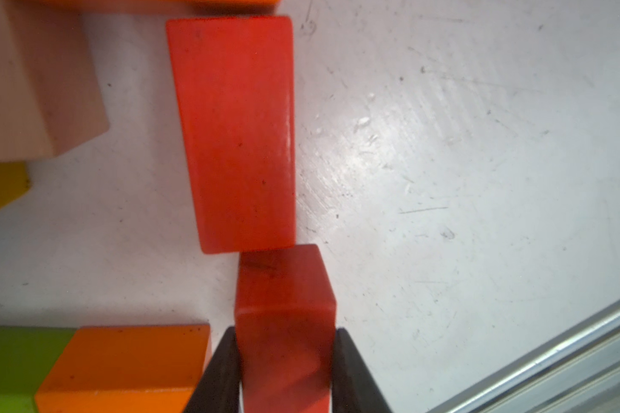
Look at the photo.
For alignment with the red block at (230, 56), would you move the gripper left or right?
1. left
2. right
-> 1.
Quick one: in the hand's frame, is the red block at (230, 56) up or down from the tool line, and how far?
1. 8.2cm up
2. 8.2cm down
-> 1.
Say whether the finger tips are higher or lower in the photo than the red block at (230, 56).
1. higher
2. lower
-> 2.
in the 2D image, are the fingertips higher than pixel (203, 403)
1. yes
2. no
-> 1.
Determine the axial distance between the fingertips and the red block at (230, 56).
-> 1.1cm
